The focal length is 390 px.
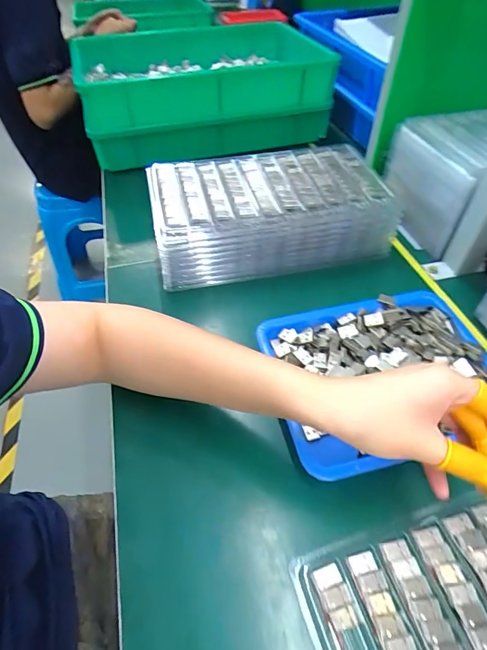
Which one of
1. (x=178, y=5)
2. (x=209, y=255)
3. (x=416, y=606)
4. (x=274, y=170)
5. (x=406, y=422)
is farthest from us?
(x=178, y=5)

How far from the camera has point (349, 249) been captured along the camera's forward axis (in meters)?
0.50

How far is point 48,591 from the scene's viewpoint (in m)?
0.37

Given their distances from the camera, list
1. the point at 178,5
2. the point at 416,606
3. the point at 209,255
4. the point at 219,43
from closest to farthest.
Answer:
the point at 416,606 < the point at 209,255 < the point at 219,43 < the point at 178,5

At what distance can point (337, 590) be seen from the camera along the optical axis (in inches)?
10.70

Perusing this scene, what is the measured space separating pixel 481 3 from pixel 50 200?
1.15m

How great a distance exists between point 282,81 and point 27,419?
1.12 metres

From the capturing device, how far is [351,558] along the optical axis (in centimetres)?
28.5

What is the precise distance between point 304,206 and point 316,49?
1.459ft

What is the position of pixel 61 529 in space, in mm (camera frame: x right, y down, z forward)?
(-194, 217, 413)

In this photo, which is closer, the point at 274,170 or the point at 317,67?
the point at 274,170

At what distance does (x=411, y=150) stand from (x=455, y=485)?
43.1 cm

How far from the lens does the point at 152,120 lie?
636mm

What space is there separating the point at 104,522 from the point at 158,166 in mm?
454

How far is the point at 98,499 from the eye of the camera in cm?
48.9

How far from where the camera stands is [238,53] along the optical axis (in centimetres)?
77.9

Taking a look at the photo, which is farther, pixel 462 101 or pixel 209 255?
pixel 462 101

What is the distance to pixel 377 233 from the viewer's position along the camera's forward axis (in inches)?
19.29

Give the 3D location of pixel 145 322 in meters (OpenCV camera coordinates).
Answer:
(-0.085, -0.002, 0.338)

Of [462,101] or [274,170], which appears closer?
[274,170]

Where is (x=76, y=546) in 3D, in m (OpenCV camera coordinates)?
(-0.174, 0.229, 0.404)

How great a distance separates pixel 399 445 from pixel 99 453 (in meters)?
1.15

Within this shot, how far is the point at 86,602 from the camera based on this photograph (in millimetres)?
373
